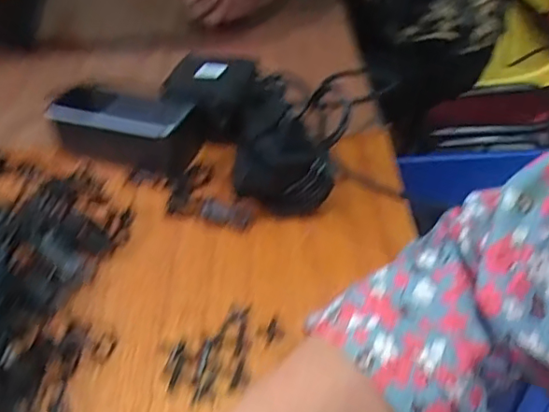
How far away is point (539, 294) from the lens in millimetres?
245

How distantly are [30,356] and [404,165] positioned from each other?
31.36 inches

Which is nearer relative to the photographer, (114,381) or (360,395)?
(360,395)

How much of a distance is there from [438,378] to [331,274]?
0.475 ft

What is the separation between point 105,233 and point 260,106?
0.525 ft

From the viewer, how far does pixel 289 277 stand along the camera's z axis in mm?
397

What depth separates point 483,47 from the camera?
3.063 ft

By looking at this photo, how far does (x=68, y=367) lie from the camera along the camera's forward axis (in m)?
0.349

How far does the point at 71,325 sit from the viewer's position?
0.369 meters

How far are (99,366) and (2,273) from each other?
94 millimetres

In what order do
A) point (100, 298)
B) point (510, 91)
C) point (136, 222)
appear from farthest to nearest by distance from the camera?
point (510, 91) → point (136, 222) → point (100, 298)

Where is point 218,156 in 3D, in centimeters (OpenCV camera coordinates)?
(-5.1, -4.5, 49.9)

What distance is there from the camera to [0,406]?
1.045 feet

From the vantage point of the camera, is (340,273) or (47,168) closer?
(340,273)

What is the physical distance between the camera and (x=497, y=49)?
98.6cm

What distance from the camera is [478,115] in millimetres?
1030

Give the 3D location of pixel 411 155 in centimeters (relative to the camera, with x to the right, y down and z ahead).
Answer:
(25.3, -9.3, 101.1)

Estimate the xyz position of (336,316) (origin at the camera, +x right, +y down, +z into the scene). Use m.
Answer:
(0.033, 0.058, 0.289)

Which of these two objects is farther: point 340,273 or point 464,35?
point 464,35

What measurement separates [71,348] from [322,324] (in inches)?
6.82

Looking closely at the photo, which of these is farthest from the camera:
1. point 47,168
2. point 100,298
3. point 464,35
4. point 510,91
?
point 510,91

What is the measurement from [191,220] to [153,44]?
426 millimetres

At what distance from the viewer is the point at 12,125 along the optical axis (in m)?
0.561
